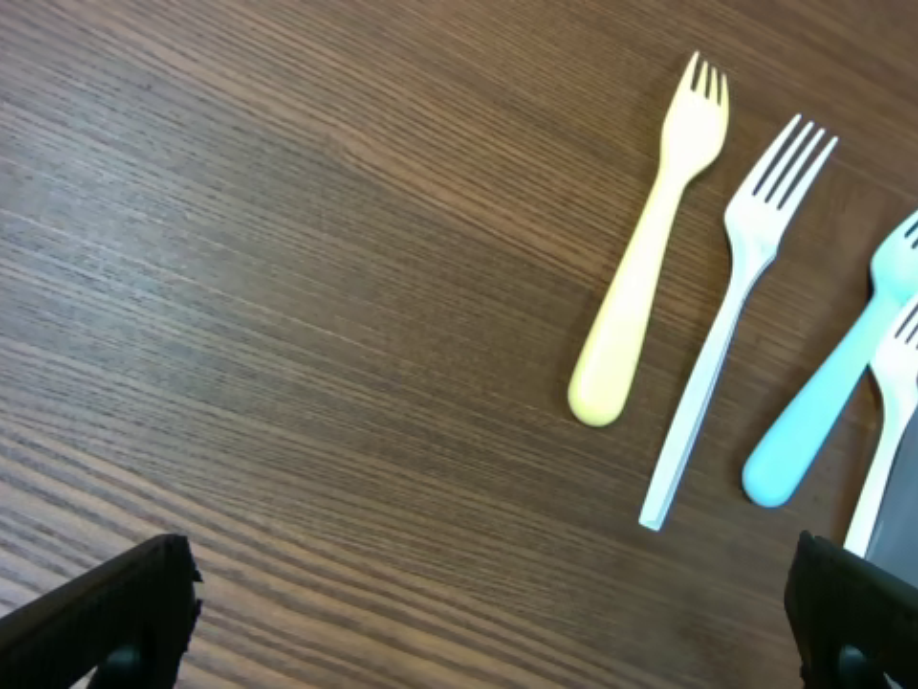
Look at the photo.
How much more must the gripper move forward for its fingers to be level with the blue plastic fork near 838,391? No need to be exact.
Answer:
14 cm.
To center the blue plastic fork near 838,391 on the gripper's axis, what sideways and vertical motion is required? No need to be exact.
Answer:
Move the gripper 14 cm right and 5 cm down.
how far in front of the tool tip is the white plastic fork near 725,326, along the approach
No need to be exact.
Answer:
That'd be 15 cm.
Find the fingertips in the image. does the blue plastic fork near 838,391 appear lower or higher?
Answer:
In the image, the blue plastic fork near 838,391 appears higher than the fingertips.
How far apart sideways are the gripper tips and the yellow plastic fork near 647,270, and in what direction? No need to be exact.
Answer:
Best guess: 6 cm right.
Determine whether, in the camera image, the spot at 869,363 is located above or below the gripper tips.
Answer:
The spot at 869,363 appears above the gripper tips in the camera image.
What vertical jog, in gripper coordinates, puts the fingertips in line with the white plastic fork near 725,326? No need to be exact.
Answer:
It's 3 cm down.
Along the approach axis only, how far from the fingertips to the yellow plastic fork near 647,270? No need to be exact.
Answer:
15 cm ahead.
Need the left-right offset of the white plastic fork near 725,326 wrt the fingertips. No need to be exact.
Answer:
9 cm right.
